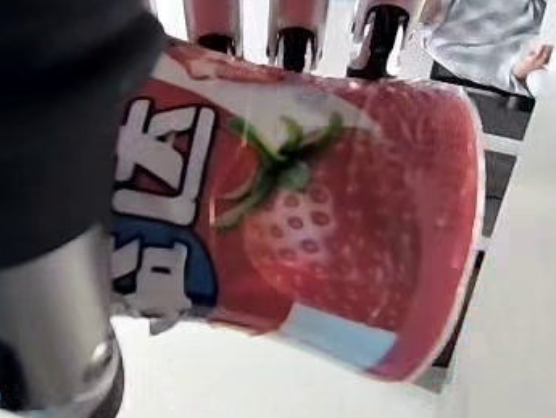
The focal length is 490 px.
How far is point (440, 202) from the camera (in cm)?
9.3
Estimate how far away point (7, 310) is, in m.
0.067
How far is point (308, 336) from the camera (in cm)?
9.6
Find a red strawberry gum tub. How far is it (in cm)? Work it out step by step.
Position in the image: (298, 207)
Edge pixels: (274, 333), (315, 78)
Size in pixels = √((315 - 274)² + (333 - 78)²) = 258 px
True size ≈ 5.3 cm
Depth = focal length × true size / size in pixels = 490 × 5.3 / 258 = 10.1 cm
